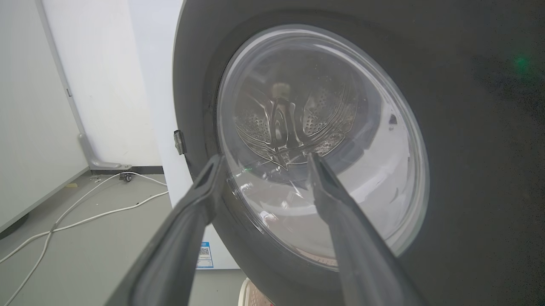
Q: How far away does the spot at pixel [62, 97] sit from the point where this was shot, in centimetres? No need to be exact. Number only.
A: 92
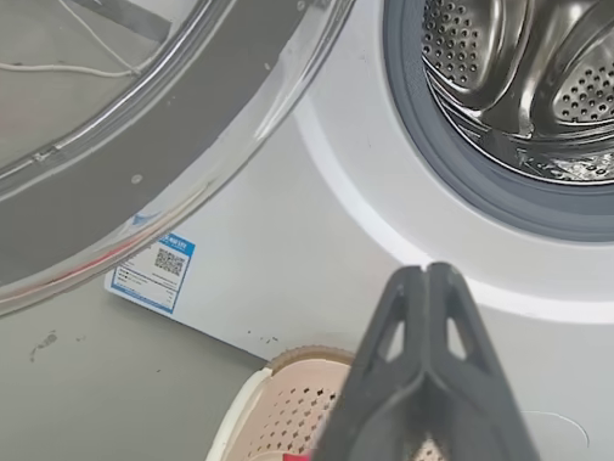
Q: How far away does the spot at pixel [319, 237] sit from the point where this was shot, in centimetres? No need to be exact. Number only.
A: 56
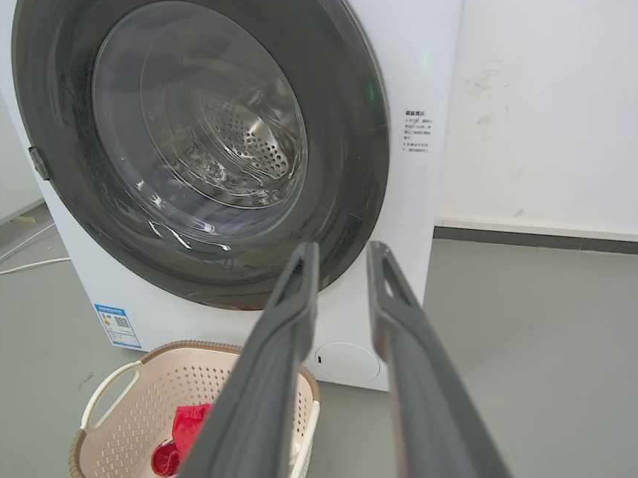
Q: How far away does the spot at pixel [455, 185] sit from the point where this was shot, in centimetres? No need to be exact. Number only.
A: 104
